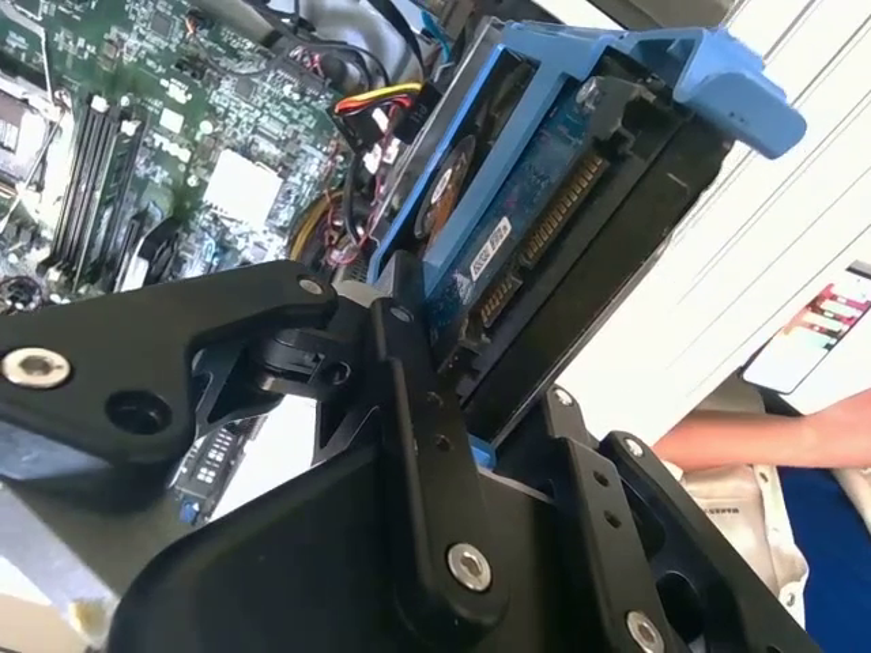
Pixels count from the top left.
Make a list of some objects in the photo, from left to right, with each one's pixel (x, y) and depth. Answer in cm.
green circuit board: [208, 95]; 35.7 cm
smartphone: [788, 358]; 61.0 cm

